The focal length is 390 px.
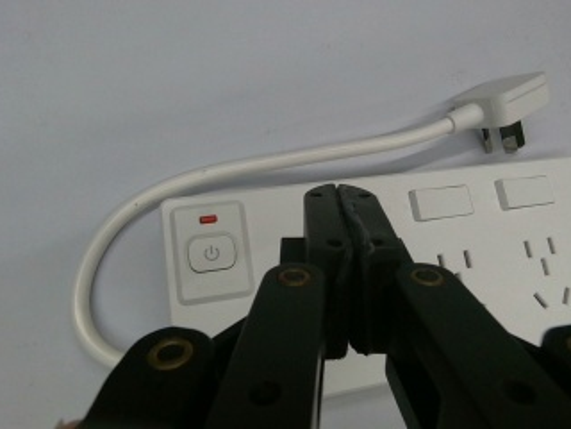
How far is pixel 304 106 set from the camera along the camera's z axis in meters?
0.20

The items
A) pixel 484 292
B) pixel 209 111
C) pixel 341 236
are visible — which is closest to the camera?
pixel 341 236

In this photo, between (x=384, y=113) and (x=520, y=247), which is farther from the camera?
(x=384, y=113)

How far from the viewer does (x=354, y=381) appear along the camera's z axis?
150 millimetres

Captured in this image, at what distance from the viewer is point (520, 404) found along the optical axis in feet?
0.15

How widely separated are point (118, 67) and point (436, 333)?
0.636ft

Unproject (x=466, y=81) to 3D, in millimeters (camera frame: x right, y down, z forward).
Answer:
(103, -76, 213)

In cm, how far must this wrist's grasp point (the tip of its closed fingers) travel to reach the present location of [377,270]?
3.4

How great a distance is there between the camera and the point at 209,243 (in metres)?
0.15

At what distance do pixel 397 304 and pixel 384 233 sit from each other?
0.02 metres

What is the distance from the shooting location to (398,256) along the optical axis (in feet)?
0.26

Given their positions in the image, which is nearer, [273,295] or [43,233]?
[273,295]

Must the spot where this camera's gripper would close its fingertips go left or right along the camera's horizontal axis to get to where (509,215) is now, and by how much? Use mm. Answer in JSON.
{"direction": "right", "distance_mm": 86}

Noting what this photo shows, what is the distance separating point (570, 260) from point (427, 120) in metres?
0.10

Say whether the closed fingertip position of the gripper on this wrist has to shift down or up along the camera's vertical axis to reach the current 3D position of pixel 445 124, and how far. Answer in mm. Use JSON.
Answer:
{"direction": "up", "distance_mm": 45}

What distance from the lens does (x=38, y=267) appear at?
17.1 centimetres

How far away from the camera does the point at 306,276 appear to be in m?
0.07

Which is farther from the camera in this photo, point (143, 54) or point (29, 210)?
point (143, 54)

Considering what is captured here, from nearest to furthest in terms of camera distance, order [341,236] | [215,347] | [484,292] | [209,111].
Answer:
[215,347] → [341,236] → [484,292] → [209,111]

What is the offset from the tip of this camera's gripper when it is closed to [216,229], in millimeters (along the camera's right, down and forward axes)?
(-44, 4, 45)

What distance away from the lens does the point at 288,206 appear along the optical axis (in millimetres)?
163

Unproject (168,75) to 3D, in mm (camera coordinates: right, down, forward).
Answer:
(-58, -69, 196)

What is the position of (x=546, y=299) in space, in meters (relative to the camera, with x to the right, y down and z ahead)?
(0.117, 0.038, 0.165)

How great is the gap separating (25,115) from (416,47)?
0.20 metres

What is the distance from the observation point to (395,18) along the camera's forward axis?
21.8 cm

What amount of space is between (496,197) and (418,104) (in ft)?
0.22
